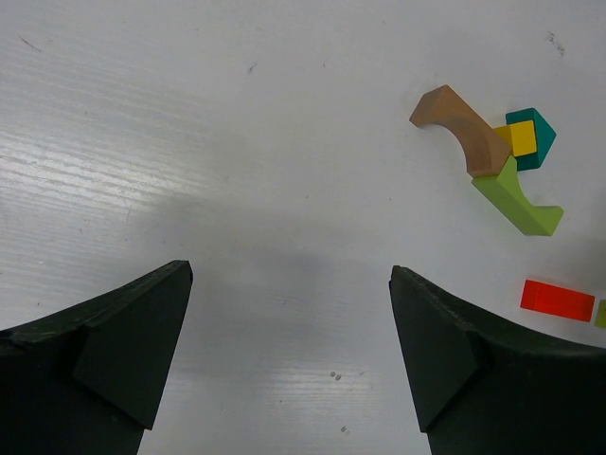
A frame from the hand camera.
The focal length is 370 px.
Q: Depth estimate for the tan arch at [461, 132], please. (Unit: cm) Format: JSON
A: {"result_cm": 27.9}
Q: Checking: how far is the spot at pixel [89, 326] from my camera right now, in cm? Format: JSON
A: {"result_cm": 8.2}
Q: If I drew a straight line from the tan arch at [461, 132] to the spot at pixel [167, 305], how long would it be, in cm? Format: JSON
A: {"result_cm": 24.6}
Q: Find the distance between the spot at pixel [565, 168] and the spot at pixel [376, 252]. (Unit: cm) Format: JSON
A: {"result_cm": 21.0}
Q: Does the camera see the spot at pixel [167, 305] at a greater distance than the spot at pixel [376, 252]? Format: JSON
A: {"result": false}
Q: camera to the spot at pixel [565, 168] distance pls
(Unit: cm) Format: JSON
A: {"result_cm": 33.3}
